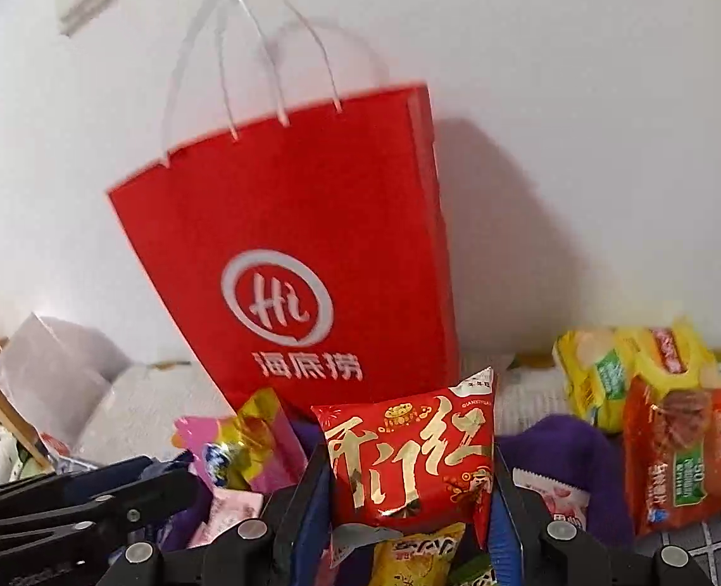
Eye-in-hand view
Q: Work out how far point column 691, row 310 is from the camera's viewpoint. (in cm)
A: About 32.6 centimeters.
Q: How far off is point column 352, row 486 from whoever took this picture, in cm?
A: Looks like 9.6 centimeters.
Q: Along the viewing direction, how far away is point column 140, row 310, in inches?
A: The camera is 18.9 inches from point column 140, row 310.
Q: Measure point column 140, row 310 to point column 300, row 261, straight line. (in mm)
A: Looks like 358 millimeters.
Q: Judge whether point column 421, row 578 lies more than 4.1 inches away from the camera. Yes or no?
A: yes
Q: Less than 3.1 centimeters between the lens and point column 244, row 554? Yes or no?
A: no
